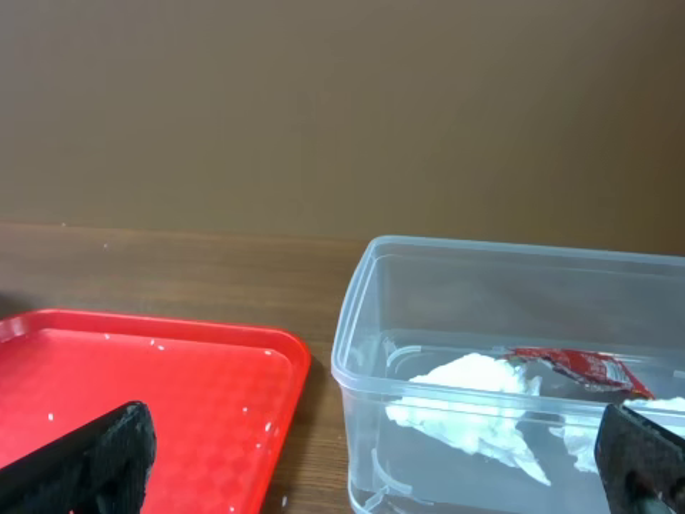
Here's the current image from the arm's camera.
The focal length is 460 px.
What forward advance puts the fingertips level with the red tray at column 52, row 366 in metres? about 0.236 m
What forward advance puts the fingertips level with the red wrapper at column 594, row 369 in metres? about 0.208 m
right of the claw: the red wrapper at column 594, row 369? yep
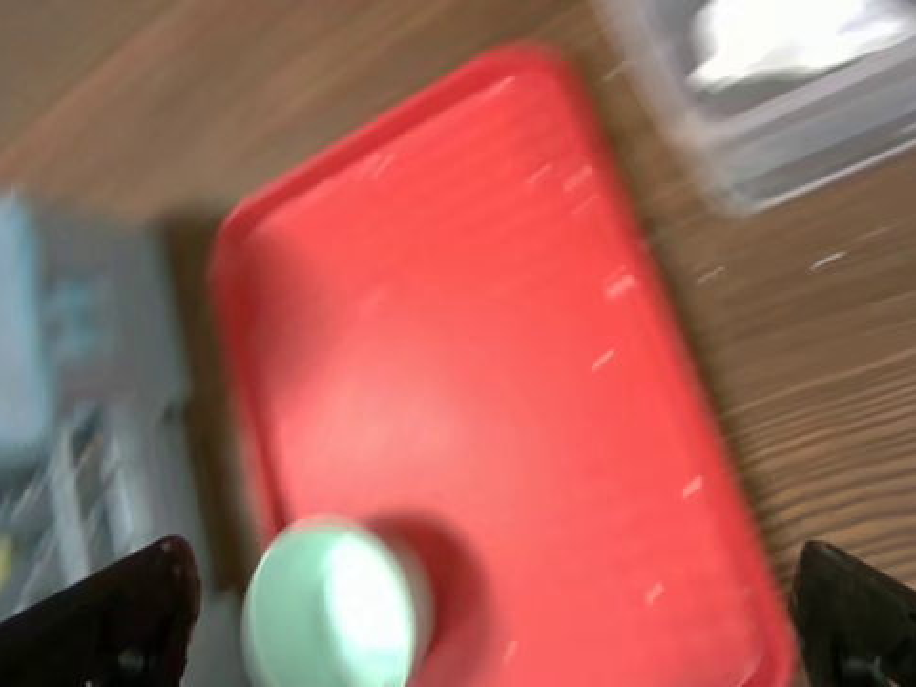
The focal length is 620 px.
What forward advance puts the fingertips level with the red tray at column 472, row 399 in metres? about 0.265 m
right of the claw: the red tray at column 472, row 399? nope
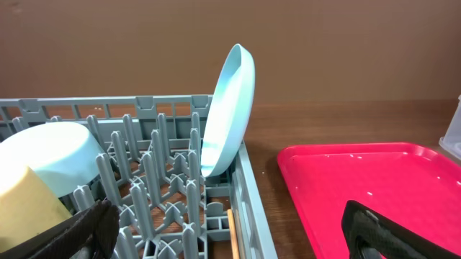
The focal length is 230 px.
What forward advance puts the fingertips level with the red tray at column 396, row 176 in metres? about 0.238 m
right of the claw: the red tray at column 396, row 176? yep
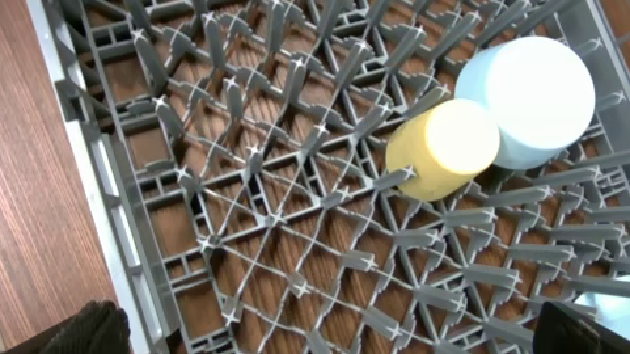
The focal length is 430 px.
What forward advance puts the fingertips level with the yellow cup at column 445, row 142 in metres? about 0.217 m
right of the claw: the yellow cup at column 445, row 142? yep
